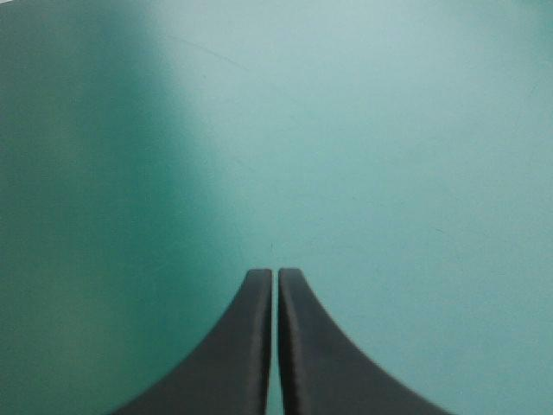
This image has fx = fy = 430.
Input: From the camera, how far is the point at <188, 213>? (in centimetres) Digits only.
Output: 30.8
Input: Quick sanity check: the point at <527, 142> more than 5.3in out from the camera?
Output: yes
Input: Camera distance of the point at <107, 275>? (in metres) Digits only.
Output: 0.280
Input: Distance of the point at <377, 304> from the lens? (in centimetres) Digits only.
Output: 25.2
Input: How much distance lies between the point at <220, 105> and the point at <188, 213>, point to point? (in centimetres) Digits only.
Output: 12.3
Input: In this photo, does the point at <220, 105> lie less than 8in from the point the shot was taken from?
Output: no
